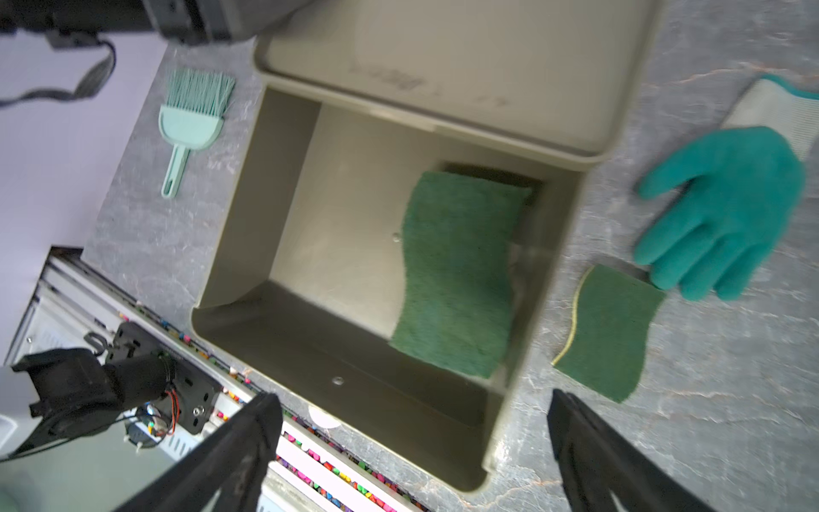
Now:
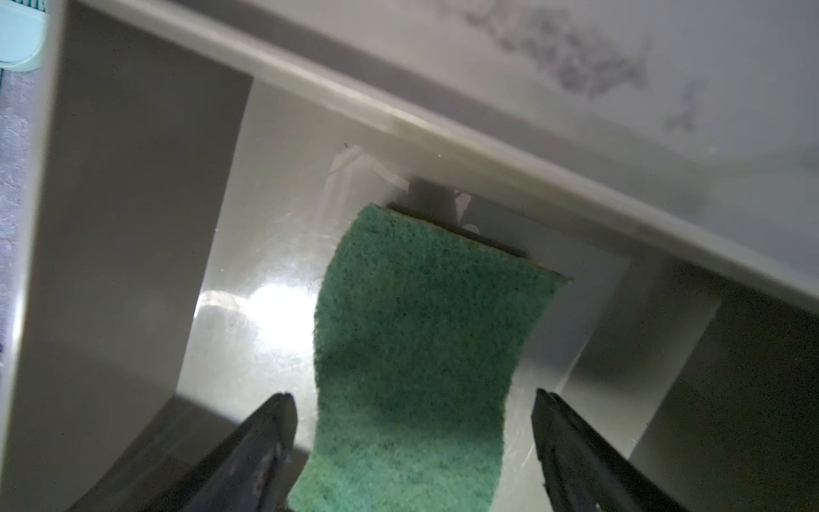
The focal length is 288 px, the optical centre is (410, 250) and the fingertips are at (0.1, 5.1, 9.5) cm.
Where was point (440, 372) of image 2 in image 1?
[466, 247]
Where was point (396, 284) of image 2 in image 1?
[440, 204]
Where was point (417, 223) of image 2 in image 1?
[448, 174]
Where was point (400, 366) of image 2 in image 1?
[445, 246]
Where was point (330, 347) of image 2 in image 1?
[409, 242]
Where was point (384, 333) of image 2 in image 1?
[435, 230]
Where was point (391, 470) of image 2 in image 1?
[446, 310]
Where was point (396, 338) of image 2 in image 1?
[441, 231]
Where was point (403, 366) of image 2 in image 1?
[446, 246]
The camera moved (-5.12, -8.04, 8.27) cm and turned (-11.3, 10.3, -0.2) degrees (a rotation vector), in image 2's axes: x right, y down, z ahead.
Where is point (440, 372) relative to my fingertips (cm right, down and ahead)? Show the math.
Match in image 1: (466, 247)
Lens distortion: small
Corrected for the turn = (466, 247) rotated by (11.3, -10.3, 0.2) degrees = (414, 190)
Shift in y = 190 − 372 = -182 px
Pixels from centre = 190 − 250 = -60 px
Depth = (focal length × move down − pixels from centre × move ahead) / shift = (288 × (-8.04) − (-60) × 8.27) / (-182) = (-2315.52 − (-496.2)) / (-182) = -1819.32 / (-182) = 10.0 cm
Right of the camera ≈ 1.0 cm
Down from the camera ≈ 4.0 cm
Offset = (right, down, depth) − fingertips = (1.0, 4.0, 10.0) − (0.1, 5.1, 9.5) = (0.9, -1.1, 0.5) cm
Would the fingertips close on that exact spot? maybe
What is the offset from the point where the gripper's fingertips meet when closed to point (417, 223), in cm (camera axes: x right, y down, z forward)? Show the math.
Match in image 1: (448, 174)
Lens distortion: small, but non-square pixels can throw off triangulation
Depth ≈ 8.9 cm
Right of the camera = (x − centre x) × depth / focal length = (417 − 410) × 8.9 / 288 = 0.2 cm
Down from the camera = (y − centre y) × depth / focal length = (223 − 250) × 8.9 / 288 = -0.8 cm
Offset = (right, down, depth) − fingertips = (0.2, -0.8, 8.9) − (0.1, 5.1, 9.5) = (0.1, -5.9, -0.6) cm
Would the fingertips close on that exact spot? no
